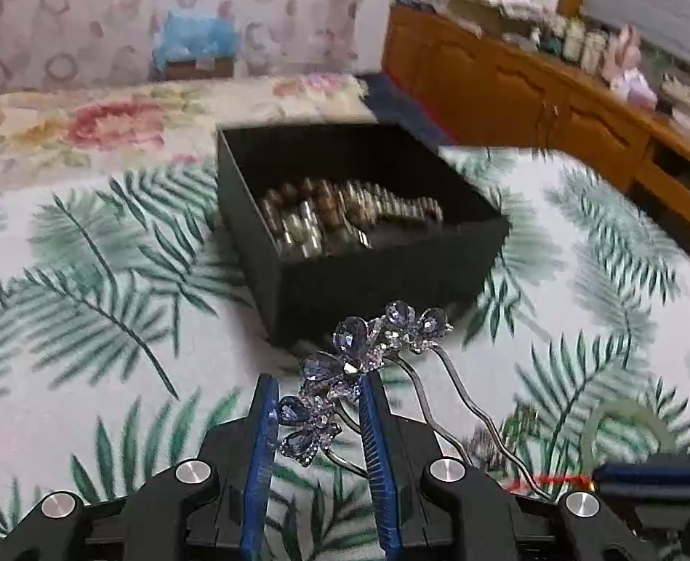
Input: please estimate depth for the spot at x=5, y=381
Output: 0.16 m
Input: Tell me if the blue crystal flower hair comb at x=363, y=353 is nearer to the camera than 0.3 m. (Y/N)
Output: Y
Input: Estimate the distance that separates the black box at x=355, y=216 and the blue crystal flower hair comb at x=363, y=353.
Output: 0.16 m
Input: What is the distance between the camera and the black box at x=355, y=216?
Output: 0.28 m
Input: Looking at this photo, what's the depth of the spot at x=237, y=0?
Output: 1.70 m
Input: The spot at x=539, y=51 vs the spot at x=585, y=439: how much deeper into the scene is the first?
Output: 1.31 m
